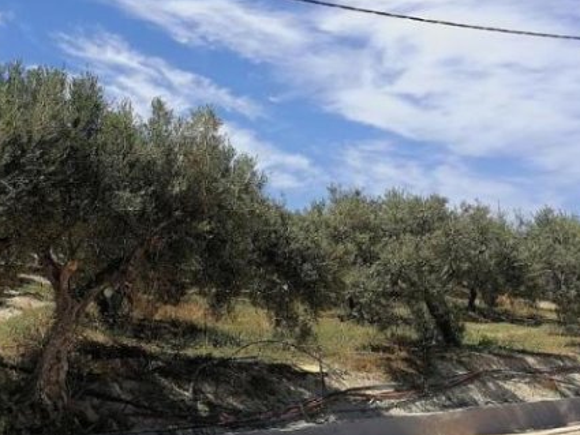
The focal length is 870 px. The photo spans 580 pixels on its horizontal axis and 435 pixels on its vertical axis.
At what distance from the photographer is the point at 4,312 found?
22.7 metres

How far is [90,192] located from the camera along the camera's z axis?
493 inches

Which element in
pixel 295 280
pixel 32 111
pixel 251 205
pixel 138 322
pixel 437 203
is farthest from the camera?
pixel 437 203

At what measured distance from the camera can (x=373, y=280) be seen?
22.0m

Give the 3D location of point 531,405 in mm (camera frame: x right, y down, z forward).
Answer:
(5593, 4390, 20928)

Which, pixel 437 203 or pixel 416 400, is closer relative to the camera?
pixel 416 400

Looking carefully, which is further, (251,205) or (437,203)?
(437,203)

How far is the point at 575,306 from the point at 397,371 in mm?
8559

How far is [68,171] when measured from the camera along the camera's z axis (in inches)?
484

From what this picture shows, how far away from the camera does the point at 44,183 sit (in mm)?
11808

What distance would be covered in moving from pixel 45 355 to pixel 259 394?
5438mm

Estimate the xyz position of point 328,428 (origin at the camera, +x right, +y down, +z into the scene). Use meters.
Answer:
(0.70, 3.93, 16.30)

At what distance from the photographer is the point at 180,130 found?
46.1 feet

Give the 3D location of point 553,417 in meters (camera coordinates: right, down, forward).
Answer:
(6.24, 4.78, 21.45)

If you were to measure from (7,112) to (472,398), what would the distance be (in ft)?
45.9

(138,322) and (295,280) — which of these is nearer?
(295,280)

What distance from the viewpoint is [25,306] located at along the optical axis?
23.4 metres

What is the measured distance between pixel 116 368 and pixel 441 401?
8.01 metres

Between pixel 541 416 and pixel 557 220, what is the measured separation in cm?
1083

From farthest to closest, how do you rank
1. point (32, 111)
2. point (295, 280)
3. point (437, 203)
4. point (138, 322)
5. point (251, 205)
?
point (437, 203) → point (138, 322) → point (295, 280) → point (251, 205) → point (32, 111)

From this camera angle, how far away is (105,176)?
12643 mm

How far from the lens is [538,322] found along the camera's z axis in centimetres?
3908

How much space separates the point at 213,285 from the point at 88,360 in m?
3.22
